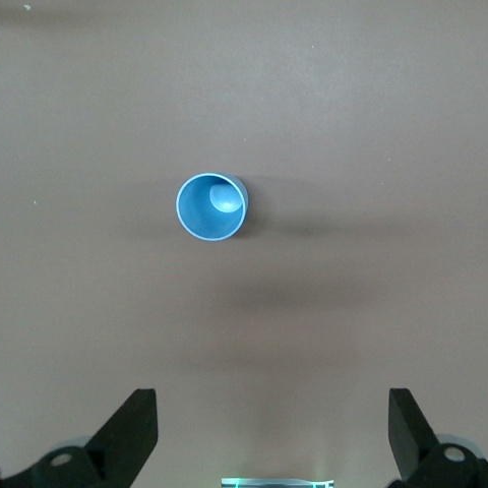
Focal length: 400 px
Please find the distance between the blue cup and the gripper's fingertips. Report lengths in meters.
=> 0.413
